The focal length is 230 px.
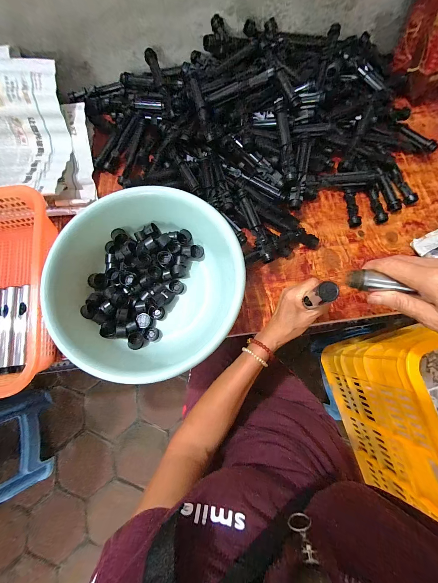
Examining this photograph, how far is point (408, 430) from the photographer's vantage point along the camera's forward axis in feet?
1.26

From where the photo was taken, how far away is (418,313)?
21.6cm

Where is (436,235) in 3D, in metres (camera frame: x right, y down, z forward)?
(0.414, -0.106, 0.438)

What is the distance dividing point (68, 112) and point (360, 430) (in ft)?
3.10

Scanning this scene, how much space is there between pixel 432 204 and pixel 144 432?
1251 mm

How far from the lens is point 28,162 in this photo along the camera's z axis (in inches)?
18.76

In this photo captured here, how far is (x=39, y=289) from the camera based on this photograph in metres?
0.36

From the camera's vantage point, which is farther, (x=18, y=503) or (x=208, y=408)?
(x=18, y=503)

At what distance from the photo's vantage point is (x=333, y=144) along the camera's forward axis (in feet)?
1.57

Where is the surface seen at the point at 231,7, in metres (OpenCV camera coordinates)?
(0.025, -0.562, 0.455)

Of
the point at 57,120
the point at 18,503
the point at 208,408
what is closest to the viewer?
the point at 208,408

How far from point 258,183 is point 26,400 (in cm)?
122.3

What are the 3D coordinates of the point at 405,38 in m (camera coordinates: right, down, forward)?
(0.397, -0.540, 0.490)

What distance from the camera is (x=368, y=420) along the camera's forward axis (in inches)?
19.40

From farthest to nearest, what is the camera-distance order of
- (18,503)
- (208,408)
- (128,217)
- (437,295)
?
(18,503)
(128,217)
(208,408)
(437,295)

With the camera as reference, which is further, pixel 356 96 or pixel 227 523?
pixel 356 96

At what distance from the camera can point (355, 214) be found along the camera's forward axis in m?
0.46

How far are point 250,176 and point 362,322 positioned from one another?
79.5cm

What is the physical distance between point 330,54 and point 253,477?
787 millimetres

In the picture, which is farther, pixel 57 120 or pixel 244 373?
pixel 57 120

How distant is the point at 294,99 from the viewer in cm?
44.4

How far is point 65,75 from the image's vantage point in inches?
20.55

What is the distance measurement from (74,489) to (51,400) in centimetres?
40.1
